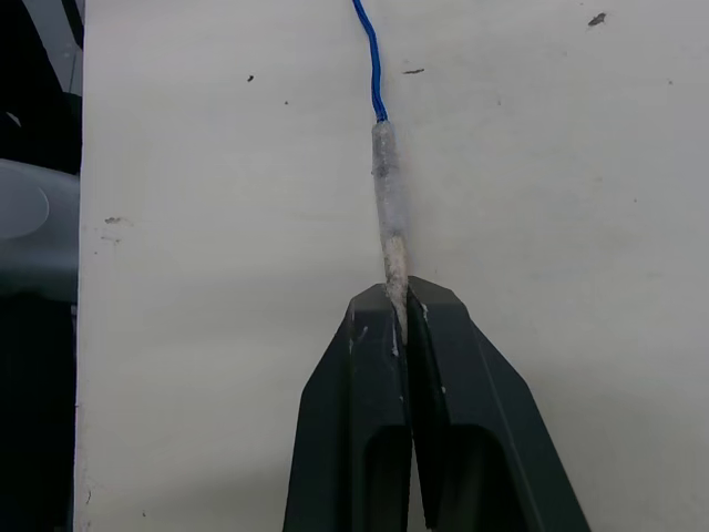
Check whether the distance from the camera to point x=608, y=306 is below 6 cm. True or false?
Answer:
False
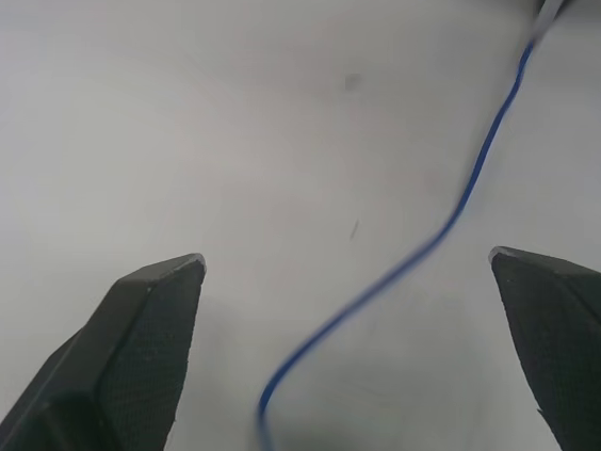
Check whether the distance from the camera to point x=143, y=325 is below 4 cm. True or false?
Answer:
False
